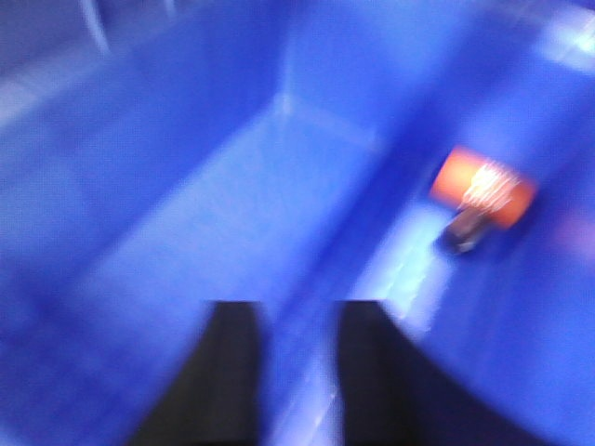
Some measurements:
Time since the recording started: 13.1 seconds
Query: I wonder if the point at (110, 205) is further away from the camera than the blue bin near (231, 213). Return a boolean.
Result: false
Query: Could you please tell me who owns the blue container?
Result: The photo can't show that.
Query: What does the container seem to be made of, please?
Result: It seems to be made of plastic.
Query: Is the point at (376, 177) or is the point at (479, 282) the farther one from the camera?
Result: point at (376, 177)
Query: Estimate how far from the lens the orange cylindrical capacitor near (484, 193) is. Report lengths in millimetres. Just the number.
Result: 421
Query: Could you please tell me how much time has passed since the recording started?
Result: 13.1 seconds
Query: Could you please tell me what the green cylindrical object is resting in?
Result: The cylindrical object is actually orange, and it is resting in a blue compartment.
